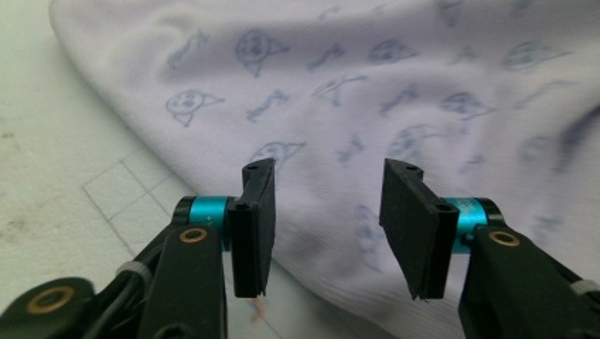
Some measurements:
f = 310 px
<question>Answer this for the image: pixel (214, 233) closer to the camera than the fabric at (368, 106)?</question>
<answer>yes</answer>
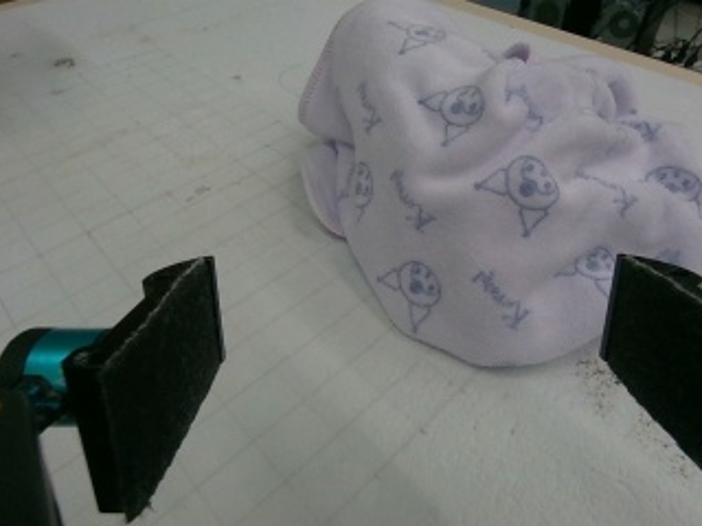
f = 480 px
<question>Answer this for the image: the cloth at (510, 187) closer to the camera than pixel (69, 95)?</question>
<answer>yes</answer>
